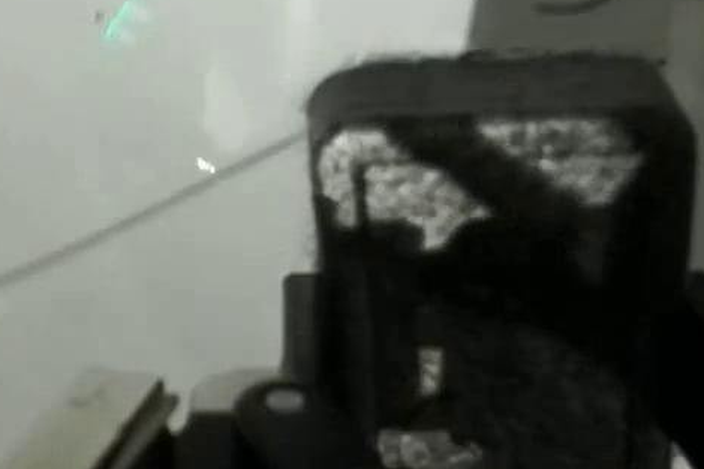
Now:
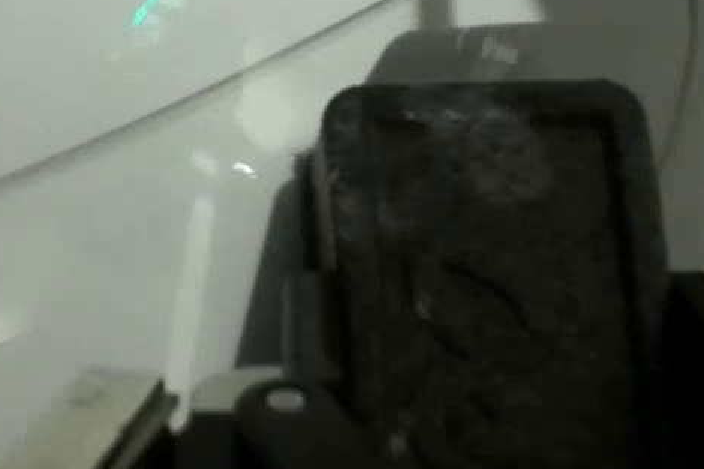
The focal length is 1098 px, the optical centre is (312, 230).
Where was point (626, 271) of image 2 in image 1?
moved
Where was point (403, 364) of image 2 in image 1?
moved
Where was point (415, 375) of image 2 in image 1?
moved
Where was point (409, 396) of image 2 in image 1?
moved
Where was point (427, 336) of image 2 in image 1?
moved
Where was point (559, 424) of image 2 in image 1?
moved
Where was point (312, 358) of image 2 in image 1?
on the gripper
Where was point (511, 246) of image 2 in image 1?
moved
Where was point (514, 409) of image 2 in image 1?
moved
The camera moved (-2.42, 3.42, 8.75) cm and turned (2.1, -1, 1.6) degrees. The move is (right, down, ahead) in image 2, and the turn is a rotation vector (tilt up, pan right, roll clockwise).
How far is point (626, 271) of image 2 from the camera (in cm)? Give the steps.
Same point in image 1: it moved, so can't triangulate
Depth by eye ≈ 16.3 cm
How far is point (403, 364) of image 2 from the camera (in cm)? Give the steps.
Same point in image 1: it moved, so can't triangulate
Depth by eye ≈ 15.5 cm
